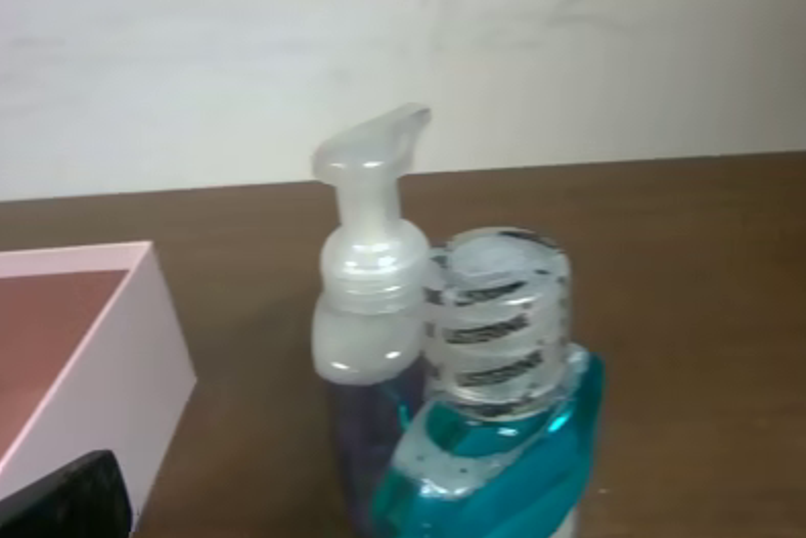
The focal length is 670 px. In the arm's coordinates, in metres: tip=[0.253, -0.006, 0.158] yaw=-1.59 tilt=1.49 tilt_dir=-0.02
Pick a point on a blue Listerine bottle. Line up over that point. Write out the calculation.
Blue Listerine bottle: at (479, 491)
Going straight down, the gripper lands: below the image
Error right in the image ~ 0.005 m
Error up in the image ~ 0.033 m
Image right, in the arm's axes = (cos(yaw), sin(yaw)) = (cos(-1.59), sin(-1.59)) = (-0.019, -1.000)
Image up, in the arm's axes = (-sin(yaw), cos(yaw)) = (1.000, -0.019)
Move = error right * image right + error up * image up = 0.005 * (-0.019, -1.000) + 0.033 * (1.000, -0.019) = (0.033, -0.006) m
New position = tip + move = (0.253, -0.006) + (0.033, -0.006) = (0.286, -0.012) m
Distance to move = sqrt(0.033**2 + (-0.006)**2) = 0.034 m
Lined up before the move (within 0.02 m)? 0.034 >= 0.02, so no
